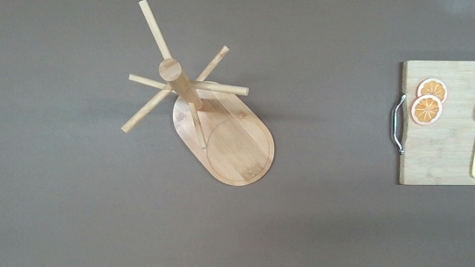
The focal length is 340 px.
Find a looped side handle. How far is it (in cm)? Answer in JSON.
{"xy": [403, 96], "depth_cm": 64.6}
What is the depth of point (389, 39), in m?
0.650
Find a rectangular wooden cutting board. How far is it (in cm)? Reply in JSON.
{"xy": [437, 157], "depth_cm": 64.9}
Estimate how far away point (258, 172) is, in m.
0.646
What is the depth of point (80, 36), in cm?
63.5
